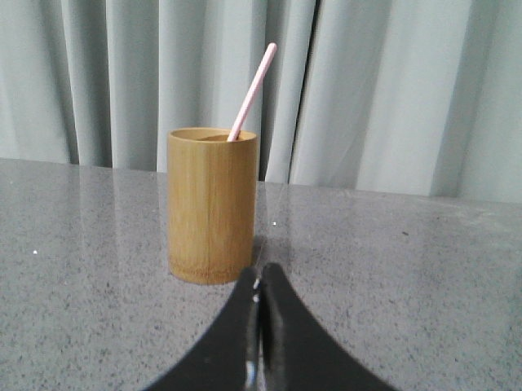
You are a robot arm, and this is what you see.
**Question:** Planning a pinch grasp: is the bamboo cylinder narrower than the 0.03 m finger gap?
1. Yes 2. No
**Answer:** 2

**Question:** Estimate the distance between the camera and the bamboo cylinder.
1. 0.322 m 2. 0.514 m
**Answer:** 1

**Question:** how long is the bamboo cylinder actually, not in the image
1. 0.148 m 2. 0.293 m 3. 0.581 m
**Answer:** 1

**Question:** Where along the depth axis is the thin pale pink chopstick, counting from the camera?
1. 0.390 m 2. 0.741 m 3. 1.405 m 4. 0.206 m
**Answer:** 1

